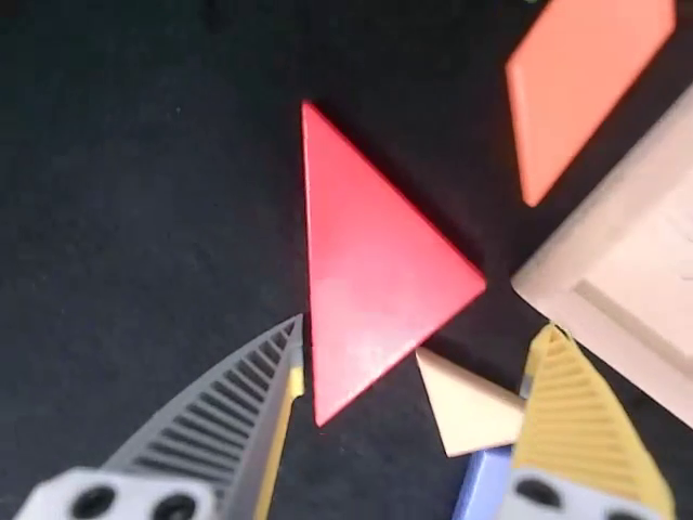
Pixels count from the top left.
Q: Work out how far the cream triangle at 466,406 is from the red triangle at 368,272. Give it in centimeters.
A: 4.6 centimeters
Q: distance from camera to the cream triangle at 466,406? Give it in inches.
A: 5.4 inches
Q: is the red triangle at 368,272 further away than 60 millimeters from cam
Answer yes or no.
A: yes
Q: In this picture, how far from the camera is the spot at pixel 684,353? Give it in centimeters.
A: 12.9 centimeters
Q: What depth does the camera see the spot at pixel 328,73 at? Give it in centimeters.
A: 12.3 centimeters
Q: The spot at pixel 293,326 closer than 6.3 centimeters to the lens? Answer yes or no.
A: no
